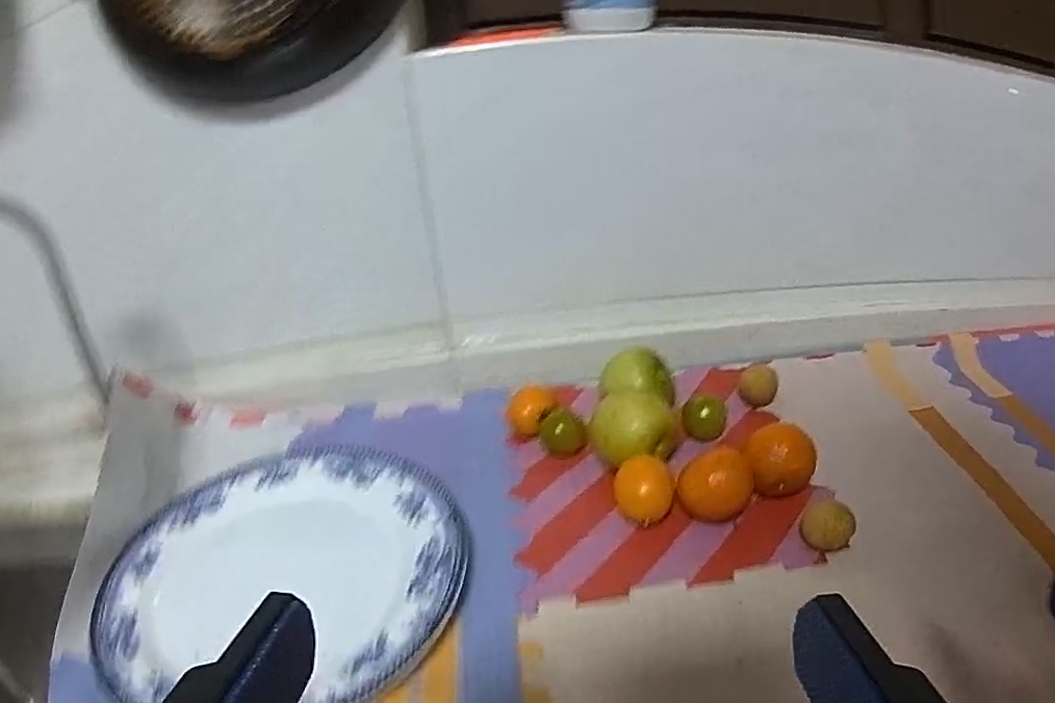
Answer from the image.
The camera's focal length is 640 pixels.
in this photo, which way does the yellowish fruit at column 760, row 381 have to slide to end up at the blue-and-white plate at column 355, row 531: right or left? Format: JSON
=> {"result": "left"}
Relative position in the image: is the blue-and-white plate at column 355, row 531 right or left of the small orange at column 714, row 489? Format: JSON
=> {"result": "left"}
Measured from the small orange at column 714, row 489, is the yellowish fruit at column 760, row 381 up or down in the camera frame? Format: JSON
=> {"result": "up"}
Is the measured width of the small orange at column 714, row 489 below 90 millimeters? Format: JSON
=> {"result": true}
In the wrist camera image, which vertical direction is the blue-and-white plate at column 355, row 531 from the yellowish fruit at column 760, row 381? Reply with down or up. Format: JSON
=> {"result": "down"}
